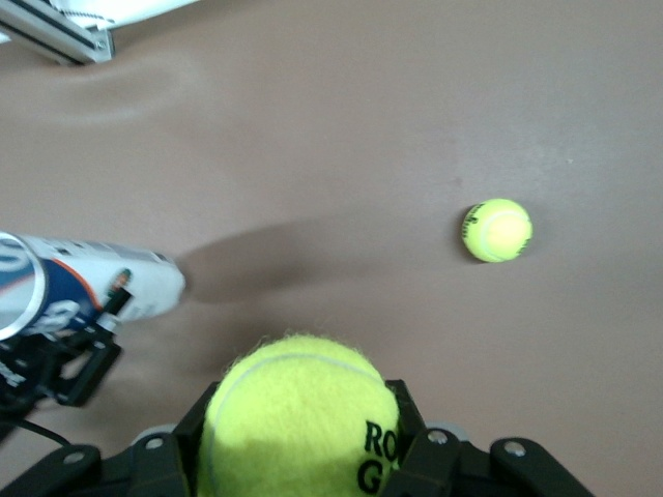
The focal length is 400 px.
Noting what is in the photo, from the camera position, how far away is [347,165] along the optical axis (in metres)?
0.48

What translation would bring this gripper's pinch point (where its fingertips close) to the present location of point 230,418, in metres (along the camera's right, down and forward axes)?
(-0.018, -0.013, -0.053)

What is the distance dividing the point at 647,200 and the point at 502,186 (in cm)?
15.4

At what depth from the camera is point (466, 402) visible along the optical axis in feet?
1.57

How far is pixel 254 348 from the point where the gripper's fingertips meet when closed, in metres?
0.36

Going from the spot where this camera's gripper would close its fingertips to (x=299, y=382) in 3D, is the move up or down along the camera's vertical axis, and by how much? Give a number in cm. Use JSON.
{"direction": "up", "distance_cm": 2.2}

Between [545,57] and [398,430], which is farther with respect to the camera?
[545,57]

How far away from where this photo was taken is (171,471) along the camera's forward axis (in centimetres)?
9.2

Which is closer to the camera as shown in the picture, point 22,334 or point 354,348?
point 22,334

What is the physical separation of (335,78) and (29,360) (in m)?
0.40

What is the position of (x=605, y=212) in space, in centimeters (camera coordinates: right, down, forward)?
(30.2, -4.2, 44.2)

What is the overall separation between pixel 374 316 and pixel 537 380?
0.20 metres

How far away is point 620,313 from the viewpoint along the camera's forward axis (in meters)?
0.45

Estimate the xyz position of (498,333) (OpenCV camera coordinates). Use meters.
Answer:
(0.193, 0.098, 0.467)

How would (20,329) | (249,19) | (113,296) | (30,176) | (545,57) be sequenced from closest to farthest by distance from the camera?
(20,329) → (113,296) → (545,57) → (249,19) → (30,176)

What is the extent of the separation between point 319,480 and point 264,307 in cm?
41.3

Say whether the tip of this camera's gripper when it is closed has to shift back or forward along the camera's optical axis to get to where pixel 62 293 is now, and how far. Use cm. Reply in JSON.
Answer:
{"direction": "forward", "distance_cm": 11.5}

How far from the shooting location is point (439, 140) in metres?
0.46

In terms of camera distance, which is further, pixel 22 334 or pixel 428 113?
pixel 428 113

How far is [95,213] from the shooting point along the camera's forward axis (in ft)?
1.74

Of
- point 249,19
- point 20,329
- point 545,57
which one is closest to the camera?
point 20,329

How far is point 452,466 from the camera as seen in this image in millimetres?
97

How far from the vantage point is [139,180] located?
51.7cm

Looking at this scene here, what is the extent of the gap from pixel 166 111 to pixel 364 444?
0.51 meters

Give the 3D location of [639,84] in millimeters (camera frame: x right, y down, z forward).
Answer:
(329, -179, 428)

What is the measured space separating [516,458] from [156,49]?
572mm

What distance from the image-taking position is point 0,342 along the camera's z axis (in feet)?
0.83
